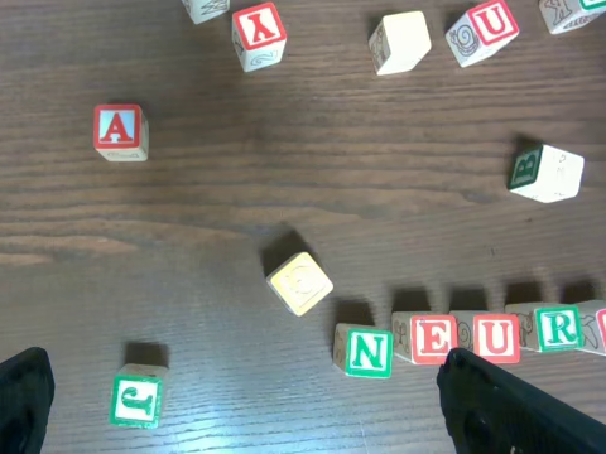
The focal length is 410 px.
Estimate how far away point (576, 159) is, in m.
0.279
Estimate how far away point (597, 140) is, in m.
0.314
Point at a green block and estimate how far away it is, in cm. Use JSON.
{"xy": [136, 399], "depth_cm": 24.8}
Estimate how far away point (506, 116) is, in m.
0.312
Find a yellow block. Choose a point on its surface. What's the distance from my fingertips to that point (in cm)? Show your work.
Where the fingertips would meet: at (238, 372), depth ≈ 9.5 cm
Yellow block: at (301, 283), depth ≈ 26.0 cm
Forward = object depth - fingertip depth = 26.0 - 9.5 = 16.5 cm
Right of the fingertips ≈ 3.8 cm
Down from the fingertips ≈ 0.2 cm
Straight-line distance = √(forward² + right² + down²) = √(16.5² + 3.8² + 0.2²) = 16.9 cm
